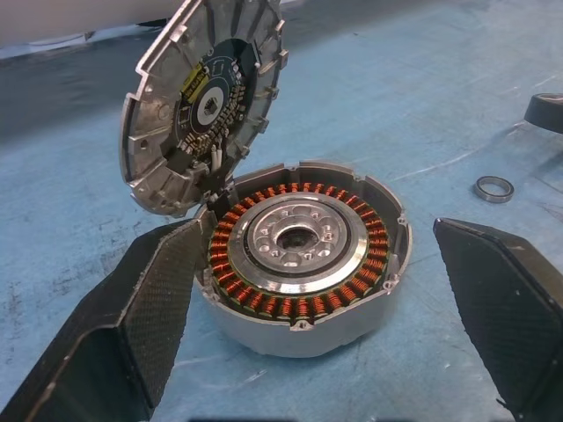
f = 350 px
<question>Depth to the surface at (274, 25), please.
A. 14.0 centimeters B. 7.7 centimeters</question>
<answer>A</answer>
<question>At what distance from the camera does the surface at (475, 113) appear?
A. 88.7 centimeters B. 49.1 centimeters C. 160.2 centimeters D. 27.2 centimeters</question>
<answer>D</answer>
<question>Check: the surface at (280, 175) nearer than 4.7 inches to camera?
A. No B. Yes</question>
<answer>A</answer>
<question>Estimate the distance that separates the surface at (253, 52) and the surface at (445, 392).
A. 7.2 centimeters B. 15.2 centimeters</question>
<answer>B</answer>
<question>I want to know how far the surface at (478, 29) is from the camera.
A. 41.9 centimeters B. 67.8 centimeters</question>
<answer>A</answer>
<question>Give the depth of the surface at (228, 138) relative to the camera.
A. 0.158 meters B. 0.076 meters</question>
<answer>A</answer>
